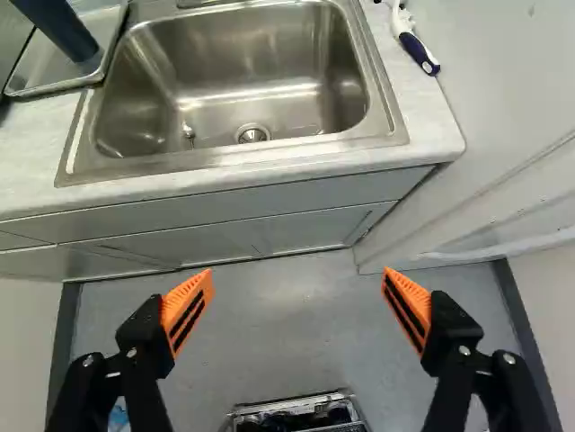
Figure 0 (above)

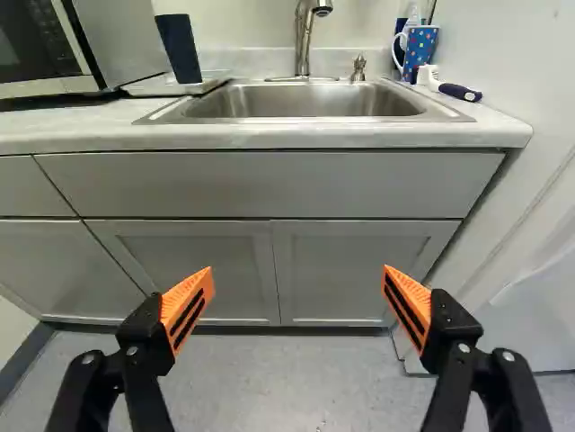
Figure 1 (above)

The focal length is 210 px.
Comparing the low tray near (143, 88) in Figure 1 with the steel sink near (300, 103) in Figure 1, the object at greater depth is the steel sink.
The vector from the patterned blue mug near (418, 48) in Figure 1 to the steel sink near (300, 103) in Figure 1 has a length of 38.7 centimetres.
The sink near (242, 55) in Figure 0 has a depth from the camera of 59.7 centimetres.
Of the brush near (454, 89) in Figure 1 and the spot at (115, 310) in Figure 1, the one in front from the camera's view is the brush near (454, 89) in Figure 1.
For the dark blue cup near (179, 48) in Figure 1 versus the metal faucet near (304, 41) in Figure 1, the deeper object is the metal faucet.
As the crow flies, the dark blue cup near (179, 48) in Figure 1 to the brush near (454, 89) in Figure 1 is 72.3 centimetres.
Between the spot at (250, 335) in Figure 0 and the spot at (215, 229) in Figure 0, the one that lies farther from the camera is the spot at (250, 335) in Figure 0.
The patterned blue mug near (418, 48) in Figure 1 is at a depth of 64.0 centimetres.
